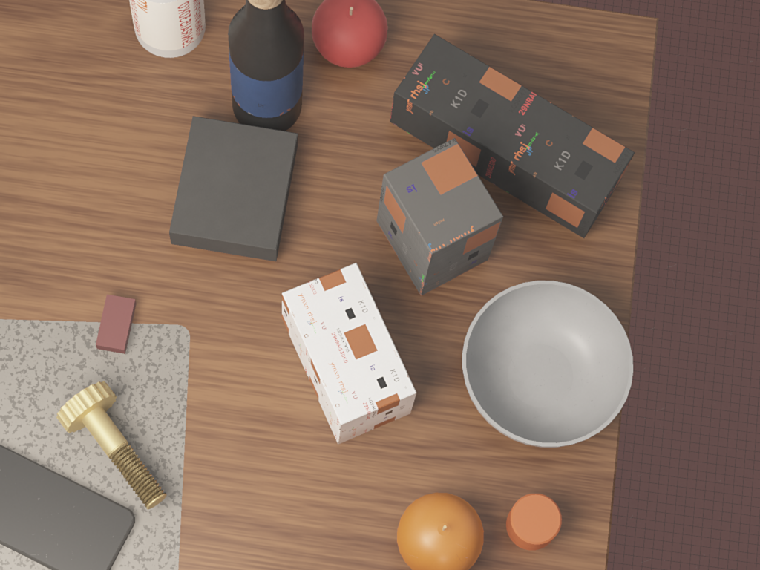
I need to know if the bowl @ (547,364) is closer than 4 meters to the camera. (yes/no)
Yes
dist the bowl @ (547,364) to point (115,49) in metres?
Roughly 0.46 meters
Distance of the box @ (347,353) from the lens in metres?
Roughly 1.43 meters
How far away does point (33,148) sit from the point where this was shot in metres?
Roughly 1.55 meters
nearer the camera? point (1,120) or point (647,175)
Point (1,120)
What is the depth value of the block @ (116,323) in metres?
Roughly 1.49 meters
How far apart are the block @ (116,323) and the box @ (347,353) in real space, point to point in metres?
Roughly 0.20 meters
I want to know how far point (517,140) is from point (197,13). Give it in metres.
Roughly 0.29 meters
